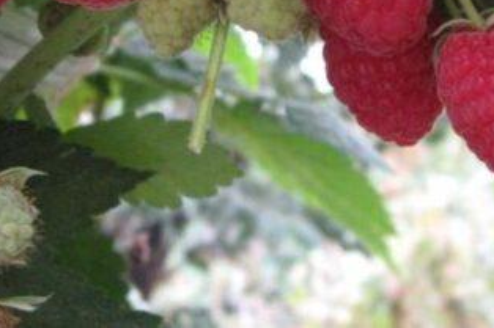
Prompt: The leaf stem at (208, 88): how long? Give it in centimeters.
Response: 2.0 cm.

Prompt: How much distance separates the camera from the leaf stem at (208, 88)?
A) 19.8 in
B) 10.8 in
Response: B) 10.8 in

